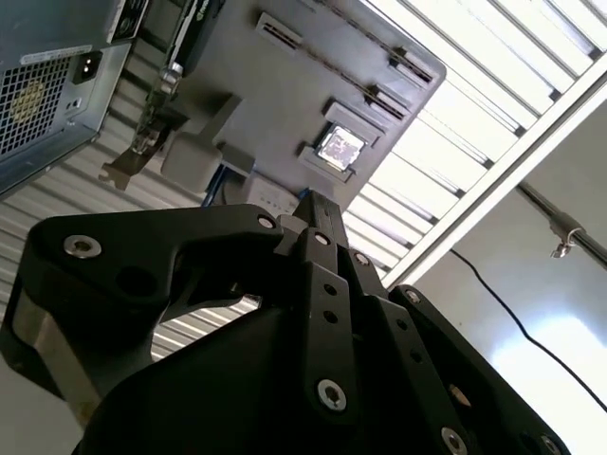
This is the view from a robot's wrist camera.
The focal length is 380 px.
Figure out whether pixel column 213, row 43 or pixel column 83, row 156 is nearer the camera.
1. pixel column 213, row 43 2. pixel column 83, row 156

1

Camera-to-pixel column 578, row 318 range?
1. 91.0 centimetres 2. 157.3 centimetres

2

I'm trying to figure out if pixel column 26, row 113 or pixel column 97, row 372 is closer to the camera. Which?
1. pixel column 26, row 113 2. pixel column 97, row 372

2

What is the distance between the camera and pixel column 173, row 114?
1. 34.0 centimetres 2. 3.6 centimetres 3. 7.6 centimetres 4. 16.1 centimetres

1

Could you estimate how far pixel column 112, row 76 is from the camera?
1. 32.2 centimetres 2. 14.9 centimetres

1

